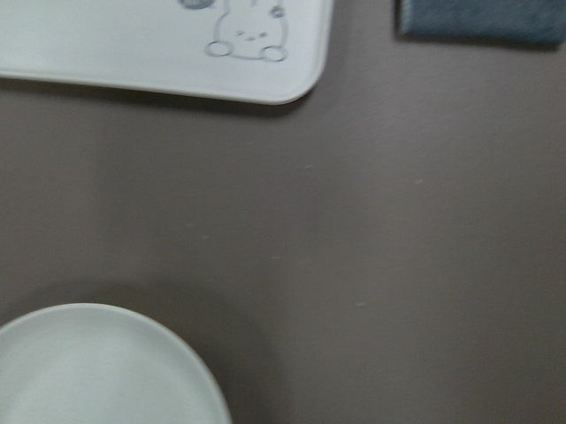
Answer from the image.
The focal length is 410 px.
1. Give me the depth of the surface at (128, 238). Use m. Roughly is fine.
0.30 m or so.
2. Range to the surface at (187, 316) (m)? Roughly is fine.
That's 0.29 m.
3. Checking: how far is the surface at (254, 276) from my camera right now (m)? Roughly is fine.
Depth: 0.29 m.
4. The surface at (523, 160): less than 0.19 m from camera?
no
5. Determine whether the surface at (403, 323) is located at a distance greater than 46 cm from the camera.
no
